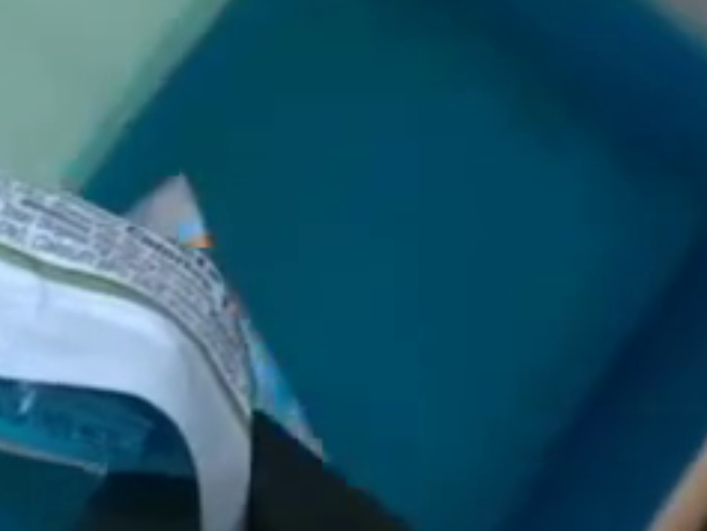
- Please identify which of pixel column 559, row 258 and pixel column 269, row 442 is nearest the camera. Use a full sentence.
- Between pixel column 559, row 258 and pixel column 269, row 442, the one closer to the camera is pixel column 269, row 442.
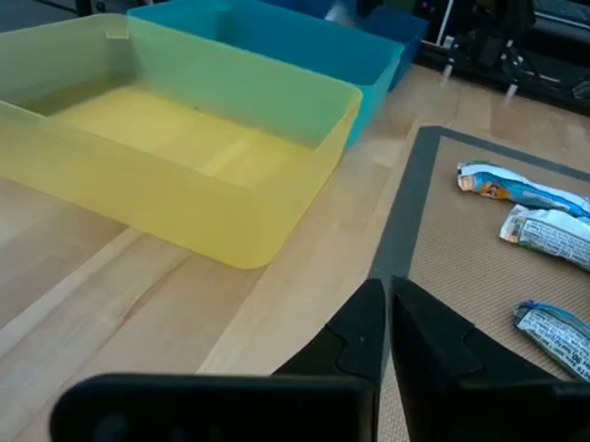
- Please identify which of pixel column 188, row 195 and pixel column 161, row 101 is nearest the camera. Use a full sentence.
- Between pixel column 188, row 195 and pixel column 161, row 101, the one closer to the camera is pixel column 188, row 195.
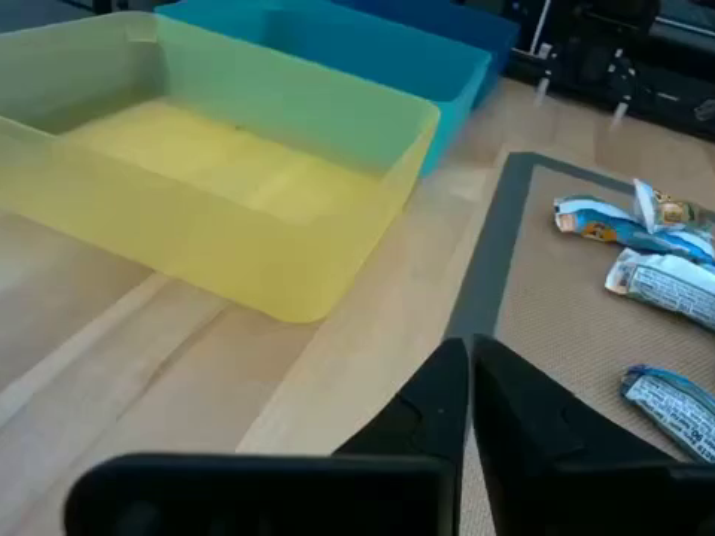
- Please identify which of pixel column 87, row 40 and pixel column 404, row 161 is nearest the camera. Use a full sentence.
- Between pixel column 87, row 40 and pixel column 404, row 161, the one closer to the camera is pixel column 404, row 161.
